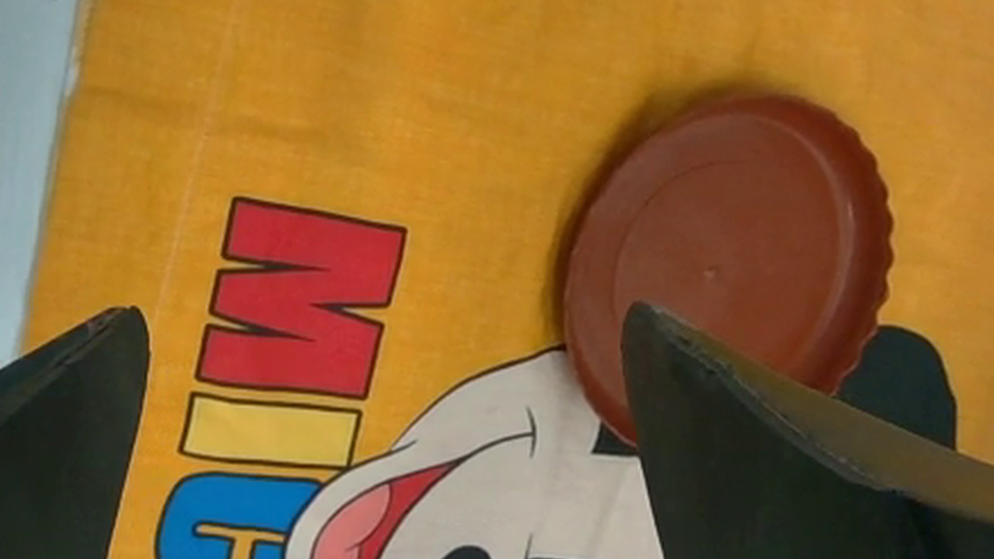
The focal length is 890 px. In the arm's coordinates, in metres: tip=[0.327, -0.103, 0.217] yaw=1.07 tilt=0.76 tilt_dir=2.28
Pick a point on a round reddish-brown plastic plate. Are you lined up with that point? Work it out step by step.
Round reddish-brown plastic plate: pixel (743, 220)
Going straight down, the gripper lands at: (221, 184)
Error right in the picture ≈ 0.240 m
Error up in the picture ≈ -0.028 m
Picture right, in the arm's axes = (cos(yaw), sin(yaw)) = (cos(1.07), sin(1.07)) = (0.480, 0.877)
Picture up, in the arm's axes = (-sin(yaw), cos(yaw)) = (-0.877, 0.480)
Move = error right · picture right + error up · picture up = 0.240 · (0.480, 0.877) + (-0.028) · (-0.877, 0.480) = (0.140, 0.197) m
Goal = tip + move = (0.327, -0.103) + (0.140, 0.197) = (0.467, 0.094) m
Length of the move = √(0.140² + 0.197²) = 0.242 m
Lined up (within 0.02 m)? 0.242 ≥ 0.02, so no
